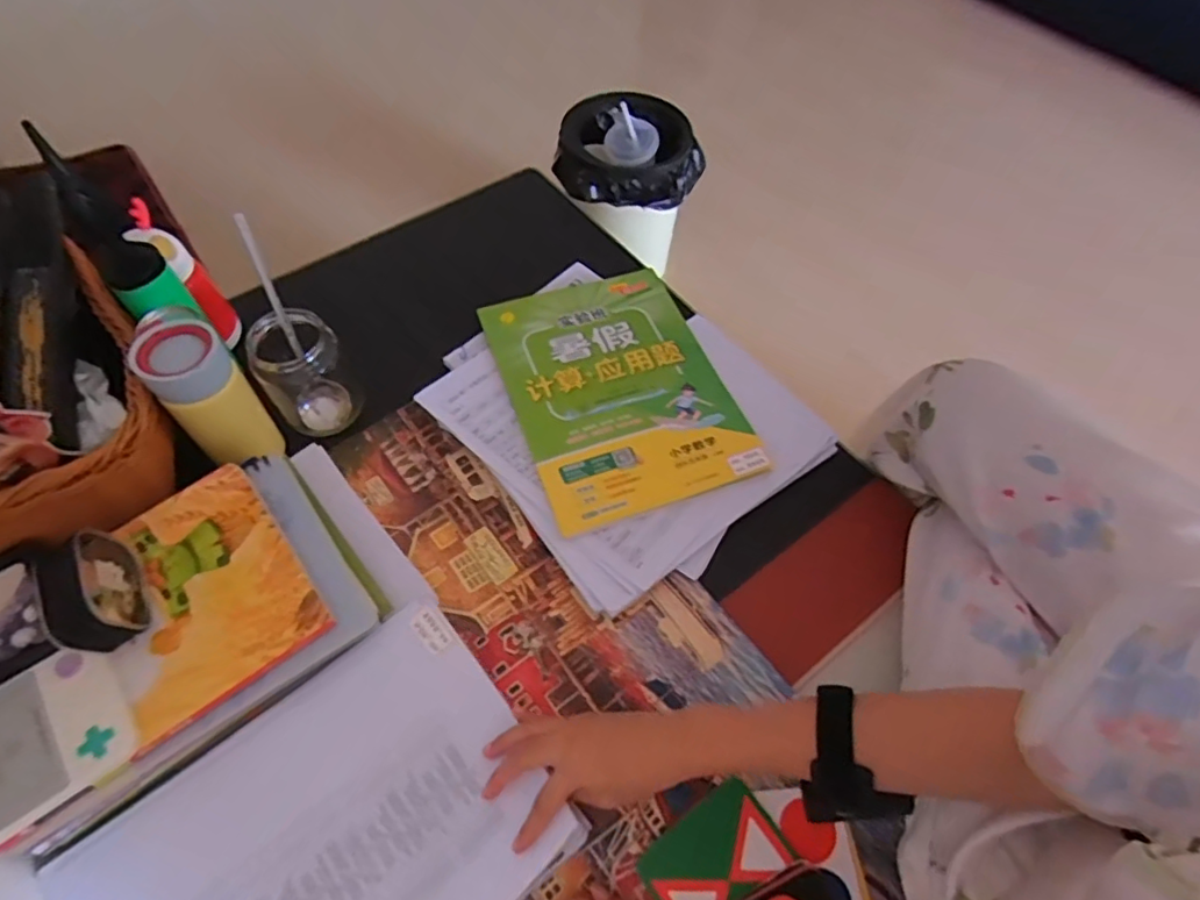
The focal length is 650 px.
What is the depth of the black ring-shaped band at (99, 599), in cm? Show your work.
Endpoints: (92, 531), (92, 651)
Physical span ≈ 8.6 cm
Span in the image = 651 - 531 = 120 px
Distance from the camera = focal length × physical span / span in the image = 650 × 8.6 / 120 = 46.6 cm
